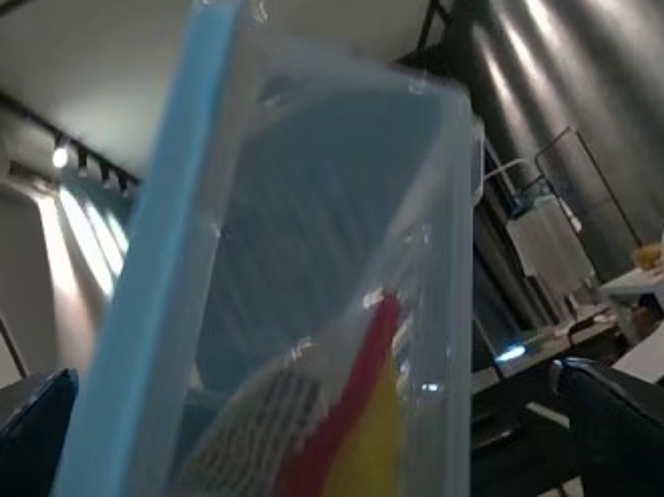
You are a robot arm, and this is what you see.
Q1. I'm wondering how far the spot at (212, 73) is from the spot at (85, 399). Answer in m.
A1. 0.044

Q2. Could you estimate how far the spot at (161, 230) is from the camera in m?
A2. 0.089

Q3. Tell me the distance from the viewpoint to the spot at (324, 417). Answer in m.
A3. 0.111

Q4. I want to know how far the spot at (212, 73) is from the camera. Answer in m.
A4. 0.103

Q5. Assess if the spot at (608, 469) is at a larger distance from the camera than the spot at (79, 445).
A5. Yes.

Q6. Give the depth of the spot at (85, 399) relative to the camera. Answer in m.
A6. 0.082

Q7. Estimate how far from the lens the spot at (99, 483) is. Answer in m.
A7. 0.076

